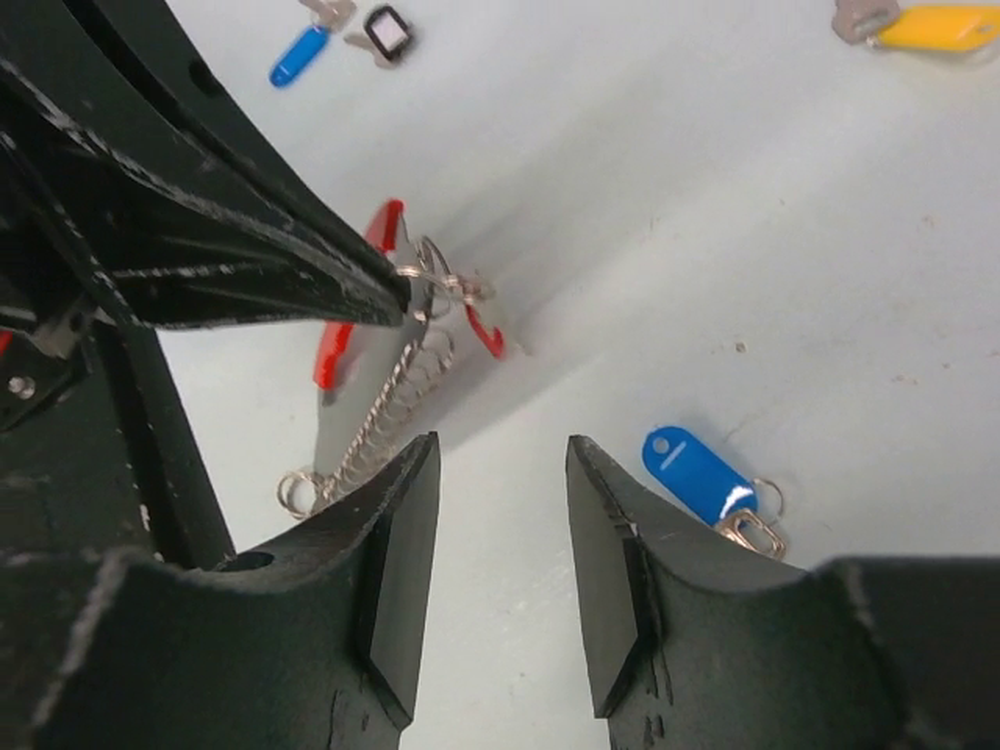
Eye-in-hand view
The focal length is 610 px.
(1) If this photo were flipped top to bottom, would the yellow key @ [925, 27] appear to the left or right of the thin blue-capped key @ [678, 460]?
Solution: right
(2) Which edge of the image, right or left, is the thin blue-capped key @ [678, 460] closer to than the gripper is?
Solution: right
